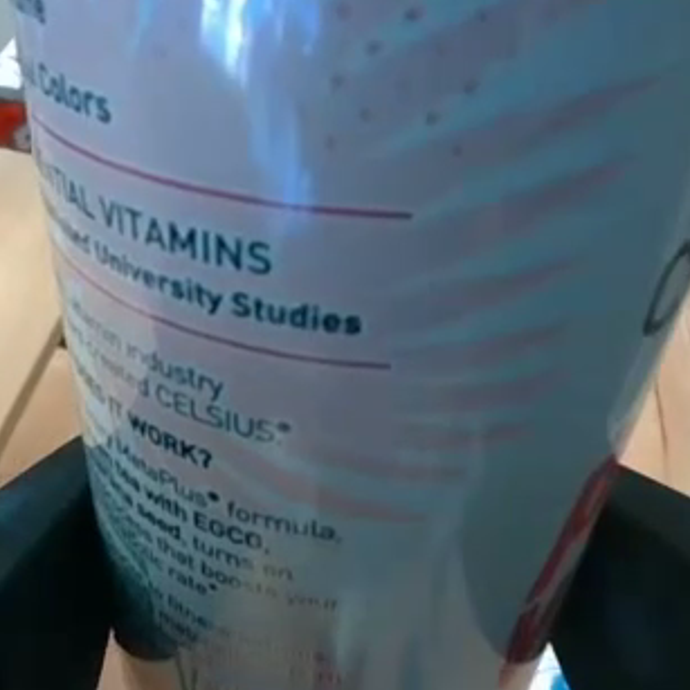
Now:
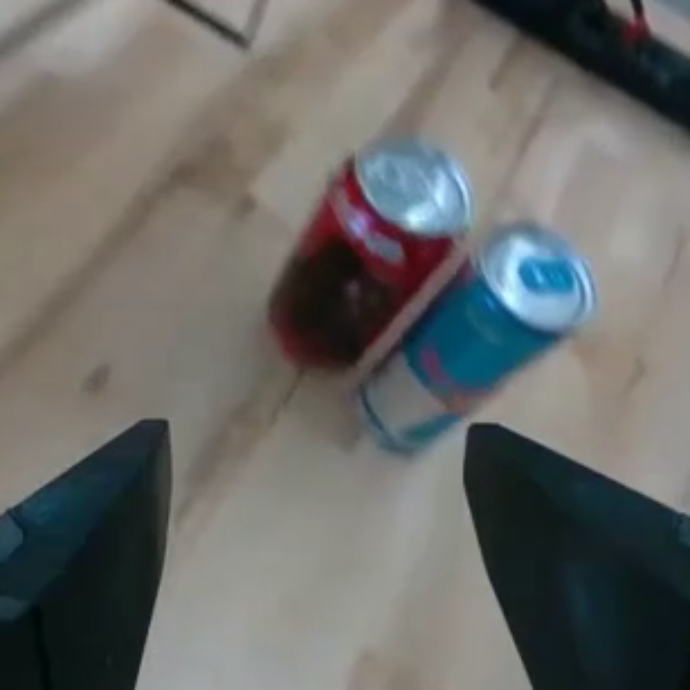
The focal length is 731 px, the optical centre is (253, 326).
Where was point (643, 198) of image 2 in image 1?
hidden
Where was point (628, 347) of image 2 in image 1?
hidden
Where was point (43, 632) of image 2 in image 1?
on the gripper
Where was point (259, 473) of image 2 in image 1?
out of view
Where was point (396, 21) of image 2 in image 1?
hidden
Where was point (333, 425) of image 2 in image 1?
out of view
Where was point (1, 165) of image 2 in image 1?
out of view
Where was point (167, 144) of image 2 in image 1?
hidden
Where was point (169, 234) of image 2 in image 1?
hidden
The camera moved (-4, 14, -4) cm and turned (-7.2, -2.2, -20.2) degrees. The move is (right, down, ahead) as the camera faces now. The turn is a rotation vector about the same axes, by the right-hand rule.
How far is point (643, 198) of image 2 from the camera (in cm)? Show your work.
In image 1: hidden, so can't triangulate
Depth by eye ≈ 54.8 cm
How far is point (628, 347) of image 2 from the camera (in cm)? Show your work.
In image 1: hidden, so can't triangulate
Depth by eye ≈ 46.5 cm
